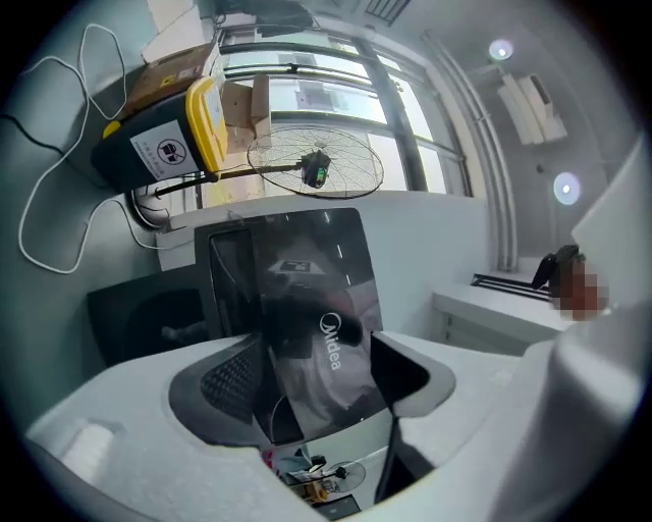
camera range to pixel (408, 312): 1.54 metres
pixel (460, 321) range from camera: 1.53 metres
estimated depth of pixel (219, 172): 0.56 metres
